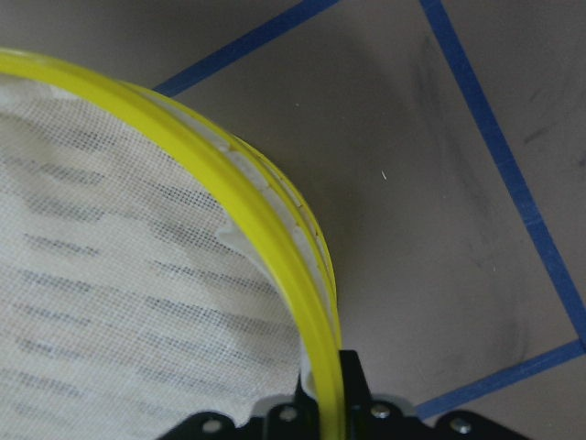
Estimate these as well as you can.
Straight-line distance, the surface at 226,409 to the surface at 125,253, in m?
It's about 0.073 m.
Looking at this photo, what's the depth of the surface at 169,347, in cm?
It's about 16.5 cm away.
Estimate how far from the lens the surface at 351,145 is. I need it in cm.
It's roughly 23.8 cm from the lens.
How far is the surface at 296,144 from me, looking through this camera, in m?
The surface at 296,144 sits about 0.241 m away.
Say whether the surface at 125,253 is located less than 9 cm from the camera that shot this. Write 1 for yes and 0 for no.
0
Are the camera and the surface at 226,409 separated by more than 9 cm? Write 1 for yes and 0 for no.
1
